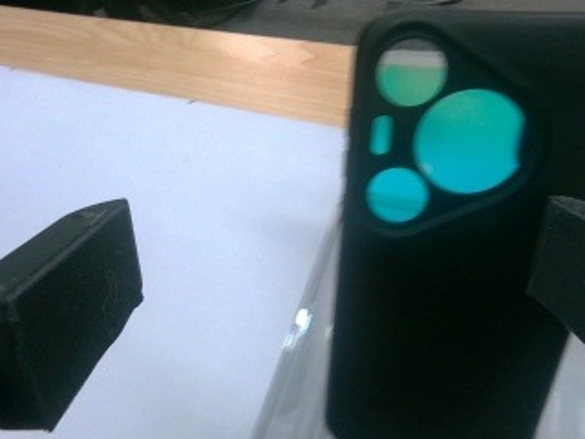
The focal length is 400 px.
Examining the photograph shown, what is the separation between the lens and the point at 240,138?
0.28 metres

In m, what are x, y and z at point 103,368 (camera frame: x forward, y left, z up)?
(0.218, 0.102, -0.081)

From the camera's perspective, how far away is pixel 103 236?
0.08 meters

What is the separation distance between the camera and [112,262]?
79mm

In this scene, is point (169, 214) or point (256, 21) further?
point (256, 21)

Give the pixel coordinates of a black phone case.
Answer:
(457, 247)

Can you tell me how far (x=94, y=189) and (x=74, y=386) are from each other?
0.24 metres

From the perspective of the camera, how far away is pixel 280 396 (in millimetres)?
191

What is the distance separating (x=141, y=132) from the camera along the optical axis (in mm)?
301

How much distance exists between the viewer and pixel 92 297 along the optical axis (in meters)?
0.07

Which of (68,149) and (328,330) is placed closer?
(328,330)

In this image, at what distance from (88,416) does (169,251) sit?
0.10 metres

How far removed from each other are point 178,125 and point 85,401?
188mm

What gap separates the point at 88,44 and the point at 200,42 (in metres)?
0.13

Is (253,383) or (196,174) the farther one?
(196,174)

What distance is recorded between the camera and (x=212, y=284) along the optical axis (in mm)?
228

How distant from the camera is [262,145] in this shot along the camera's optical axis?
10.63 inches

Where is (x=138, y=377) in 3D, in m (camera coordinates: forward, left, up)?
(0.211, 0.081, -0.083)
